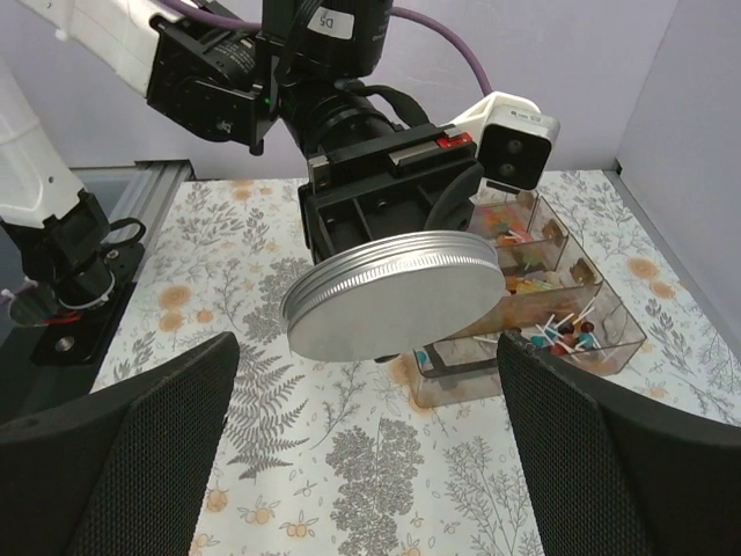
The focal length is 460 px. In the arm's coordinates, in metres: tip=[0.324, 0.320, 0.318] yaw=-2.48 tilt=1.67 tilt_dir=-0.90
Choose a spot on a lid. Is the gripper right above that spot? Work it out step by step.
Lid: at (389, 295)
Where the gripper would land: (366, 341)
Error right in the picture ≈ 0.007 m
Error up in the picture ≈ 0.007 m
Picture right, in the arm's axes = (cos(yaw), sin(yaw)) = (cos(-2.48), sin(-2.48)) = (-0.789, -0.614)
Picture up, in the arm's axes = (-sin(yaw), cos(yaw)) = (0.614, -0.789)
Move = error right × picture right + error up × picture up = 0.007 × (-0.789, -0.614) + 0.007 × (0.614, -0.789) = (-0.001, -0.010) m
Target = tip + move = (0.324, 0.320) + (-0.001, -0.010) = (0.323, 0.310) m
Distance to move = √((-0.001)² + (-0.010)²) = 0.010 m
Lined up (within 0.02 m)? 0.010 < 0.02, so yes
